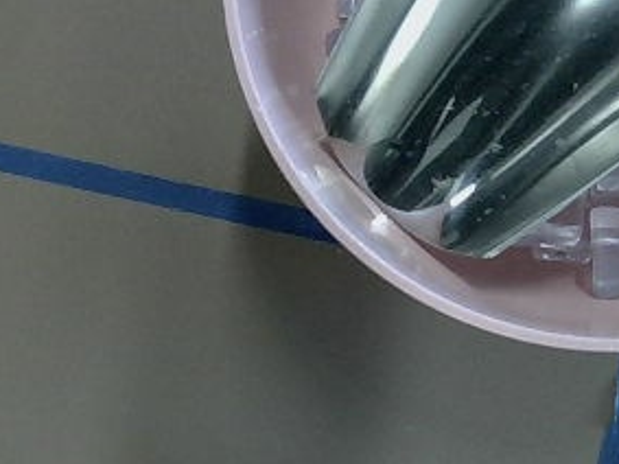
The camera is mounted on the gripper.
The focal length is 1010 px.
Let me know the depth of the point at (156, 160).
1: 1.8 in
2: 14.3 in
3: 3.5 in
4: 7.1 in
2: 14.3 in
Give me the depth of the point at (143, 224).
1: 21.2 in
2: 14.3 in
2: 14.3 in
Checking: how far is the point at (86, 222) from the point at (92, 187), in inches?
0.5 in
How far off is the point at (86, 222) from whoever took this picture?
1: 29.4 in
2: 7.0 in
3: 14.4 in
3: 14.4 in
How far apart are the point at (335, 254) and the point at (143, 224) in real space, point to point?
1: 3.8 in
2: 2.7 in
2: 2.7 in
